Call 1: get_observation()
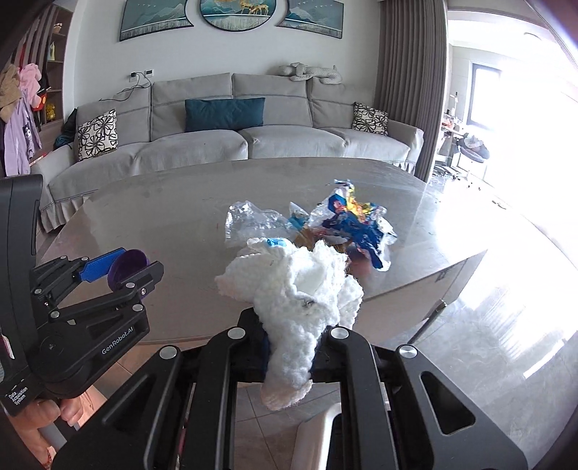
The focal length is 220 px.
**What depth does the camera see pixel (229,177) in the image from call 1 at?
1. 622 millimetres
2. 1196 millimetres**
1

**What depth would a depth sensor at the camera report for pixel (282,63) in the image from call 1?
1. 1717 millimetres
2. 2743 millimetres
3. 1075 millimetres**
1

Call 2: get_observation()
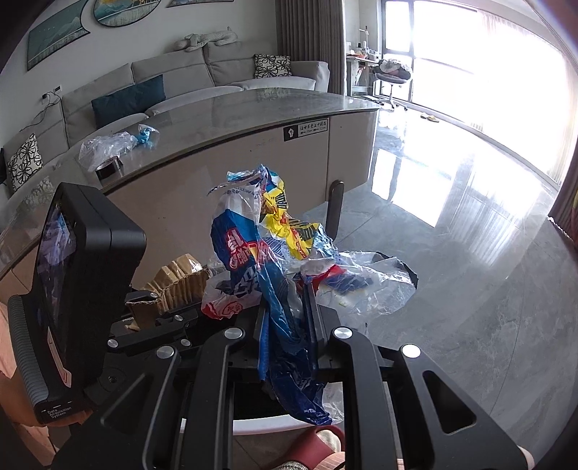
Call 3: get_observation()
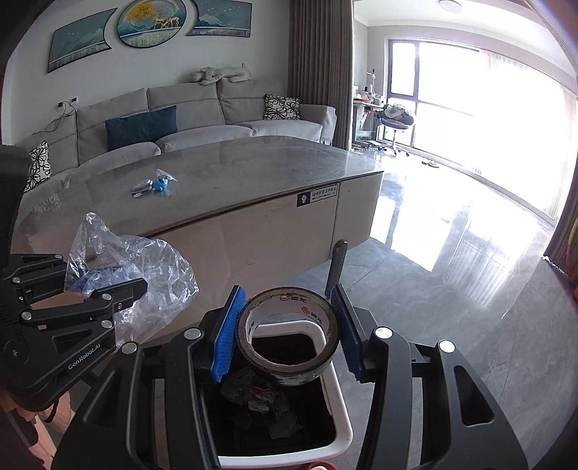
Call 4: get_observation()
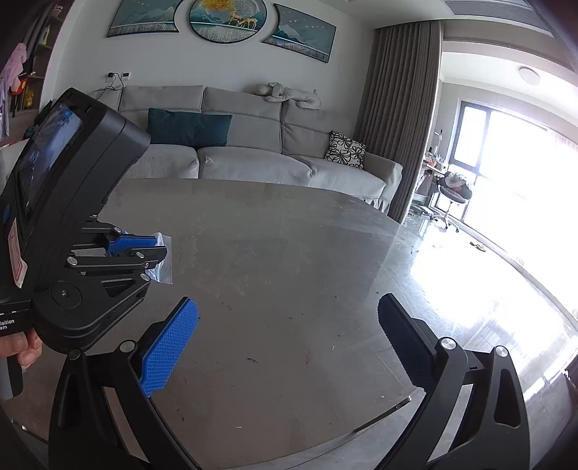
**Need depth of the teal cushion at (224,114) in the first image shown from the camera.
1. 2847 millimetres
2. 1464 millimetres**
2

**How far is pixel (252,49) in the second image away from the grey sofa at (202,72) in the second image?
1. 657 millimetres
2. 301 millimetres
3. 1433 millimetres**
1

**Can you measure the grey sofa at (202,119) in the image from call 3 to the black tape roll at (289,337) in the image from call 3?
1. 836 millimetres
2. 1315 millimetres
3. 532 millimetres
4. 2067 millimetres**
4

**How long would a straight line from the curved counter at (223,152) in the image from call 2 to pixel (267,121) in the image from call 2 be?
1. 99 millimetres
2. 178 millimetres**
1

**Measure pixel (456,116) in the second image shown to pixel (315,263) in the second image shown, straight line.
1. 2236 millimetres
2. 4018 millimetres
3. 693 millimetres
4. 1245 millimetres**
2

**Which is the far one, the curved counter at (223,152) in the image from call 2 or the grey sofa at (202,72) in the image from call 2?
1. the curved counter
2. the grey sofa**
2

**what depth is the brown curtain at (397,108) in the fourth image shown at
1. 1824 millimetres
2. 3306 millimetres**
1

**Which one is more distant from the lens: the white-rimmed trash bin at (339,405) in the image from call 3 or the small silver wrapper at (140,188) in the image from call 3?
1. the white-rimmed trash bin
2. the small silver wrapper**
2

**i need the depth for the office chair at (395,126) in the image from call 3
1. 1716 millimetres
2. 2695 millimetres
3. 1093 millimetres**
2

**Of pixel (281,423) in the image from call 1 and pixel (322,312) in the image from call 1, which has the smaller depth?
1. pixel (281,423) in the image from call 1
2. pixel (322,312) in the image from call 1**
2

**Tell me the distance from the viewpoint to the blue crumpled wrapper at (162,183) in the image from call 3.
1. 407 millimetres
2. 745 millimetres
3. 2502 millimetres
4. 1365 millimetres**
1

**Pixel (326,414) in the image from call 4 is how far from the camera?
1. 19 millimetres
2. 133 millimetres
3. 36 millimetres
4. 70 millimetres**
2

